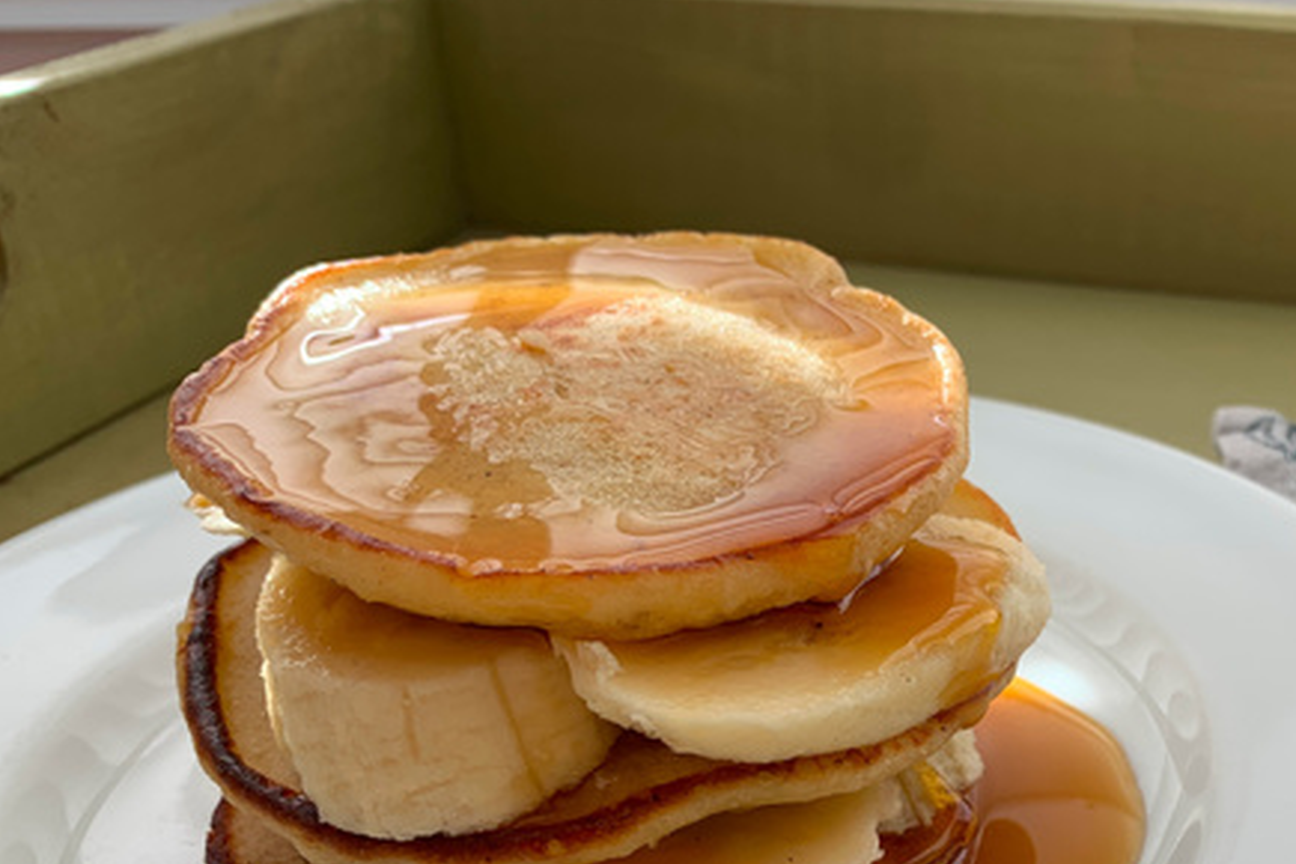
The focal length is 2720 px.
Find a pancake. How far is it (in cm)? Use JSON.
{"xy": [522, 841], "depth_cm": 25.2}
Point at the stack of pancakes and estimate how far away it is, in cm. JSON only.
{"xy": [588, 603], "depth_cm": 24.1}
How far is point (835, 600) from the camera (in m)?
0.259
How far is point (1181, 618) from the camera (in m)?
0.306
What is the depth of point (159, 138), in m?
0.382
